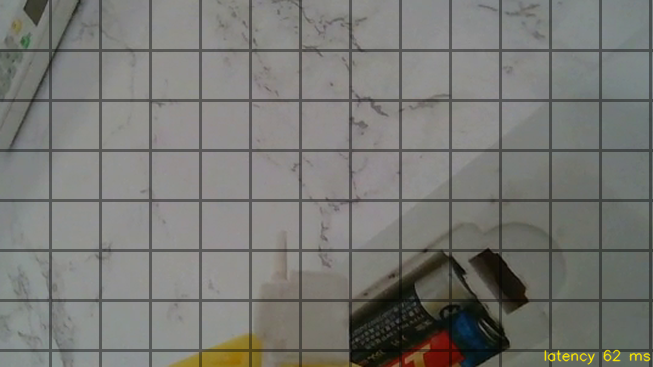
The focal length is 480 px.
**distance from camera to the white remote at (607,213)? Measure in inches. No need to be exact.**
The white remote at (607,213) lies at roughly 3 in from the camera.

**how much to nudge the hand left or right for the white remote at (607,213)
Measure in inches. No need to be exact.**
The off-center distance of the white remote at (607,213) from the gripper centerline is 2 in right.

